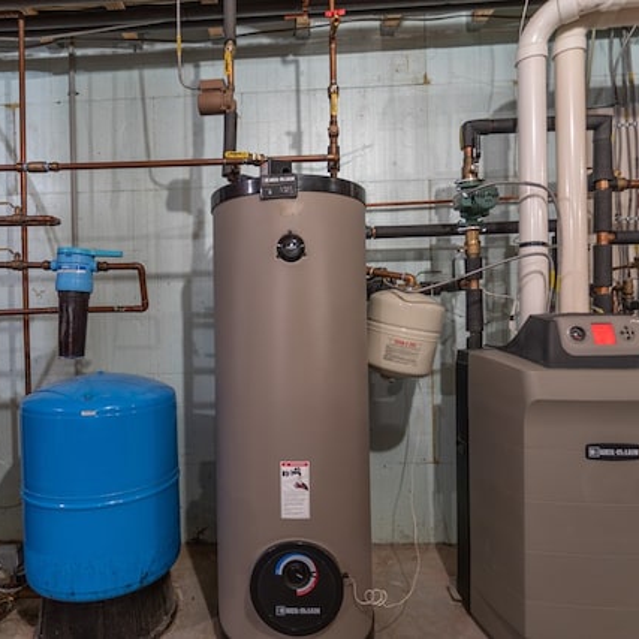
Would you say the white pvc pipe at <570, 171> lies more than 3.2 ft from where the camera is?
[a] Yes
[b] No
[a] Yes
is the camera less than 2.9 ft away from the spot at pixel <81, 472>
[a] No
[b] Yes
[a] No
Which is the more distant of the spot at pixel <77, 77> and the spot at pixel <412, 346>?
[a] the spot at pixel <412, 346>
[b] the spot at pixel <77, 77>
[b] the spot at pixel <77, 77>
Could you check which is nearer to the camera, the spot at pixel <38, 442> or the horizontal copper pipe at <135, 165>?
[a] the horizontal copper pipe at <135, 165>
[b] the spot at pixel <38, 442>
[b] the spot at pixel <38, 442>
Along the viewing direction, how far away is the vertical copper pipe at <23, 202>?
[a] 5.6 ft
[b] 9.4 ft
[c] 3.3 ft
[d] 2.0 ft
[a] 5.6 ft
